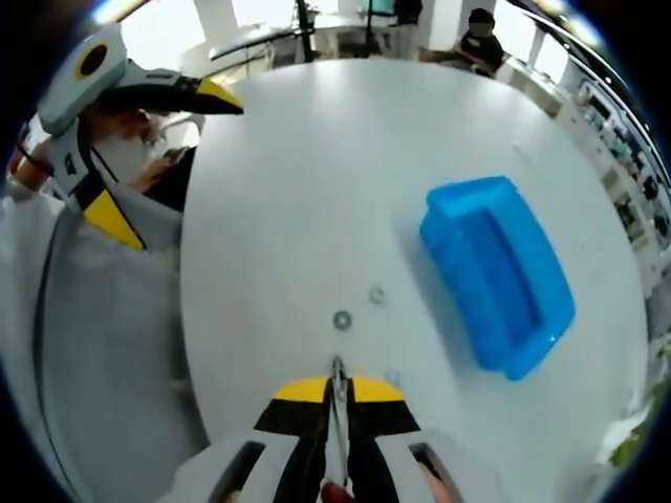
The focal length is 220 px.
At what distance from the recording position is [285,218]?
0.734 ft

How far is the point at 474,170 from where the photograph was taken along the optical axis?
250 mm

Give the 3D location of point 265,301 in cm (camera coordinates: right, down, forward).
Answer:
(-6.6, 3.0, 19.4)

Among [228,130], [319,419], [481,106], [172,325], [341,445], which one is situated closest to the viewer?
[319,419]

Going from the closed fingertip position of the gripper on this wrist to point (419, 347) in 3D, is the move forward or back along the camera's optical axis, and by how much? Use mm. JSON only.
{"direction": "forward", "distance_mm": 51}

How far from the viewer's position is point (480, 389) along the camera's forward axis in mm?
157

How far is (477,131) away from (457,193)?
25.5 cm

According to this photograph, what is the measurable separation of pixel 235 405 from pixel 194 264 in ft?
0.499

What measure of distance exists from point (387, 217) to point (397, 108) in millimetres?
246

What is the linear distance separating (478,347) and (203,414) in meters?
0.266

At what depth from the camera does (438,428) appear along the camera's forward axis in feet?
0.485

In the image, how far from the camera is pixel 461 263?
0.528 feet

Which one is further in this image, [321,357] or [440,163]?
[440,163]

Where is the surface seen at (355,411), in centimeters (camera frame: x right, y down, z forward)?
(0.7, 5.4, 7.1)

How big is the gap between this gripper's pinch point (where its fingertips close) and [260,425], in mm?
75

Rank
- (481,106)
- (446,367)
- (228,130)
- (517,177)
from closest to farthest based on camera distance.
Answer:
(446,367)
(517,177)
(228,130)
(481,106)

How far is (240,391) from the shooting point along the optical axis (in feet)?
0.540

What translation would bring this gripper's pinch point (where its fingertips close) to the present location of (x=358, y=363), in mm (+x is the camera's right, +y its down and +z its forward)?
(12, 17, 48)

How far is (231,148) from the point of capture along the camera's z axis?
27.6cm

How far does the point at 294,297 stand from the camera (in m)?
0.195

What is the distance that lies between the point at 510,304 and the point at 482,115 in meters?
0.410

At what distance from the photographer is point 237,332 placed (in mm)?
184

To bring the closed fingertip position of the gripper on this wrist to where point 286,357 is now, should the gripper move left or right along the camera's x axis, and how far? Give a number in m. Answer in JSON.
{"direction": "left", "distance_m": 0.048}

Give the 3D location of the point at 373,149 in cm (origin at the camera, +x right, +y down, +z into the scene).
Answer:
(4.6, -15.7, 26.0)

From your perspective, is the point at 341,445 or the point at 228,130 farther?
the point at 228,130

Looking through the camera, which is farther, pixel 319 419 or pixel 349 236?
pixel 349 236

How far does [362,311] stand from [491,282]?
14.0 cm
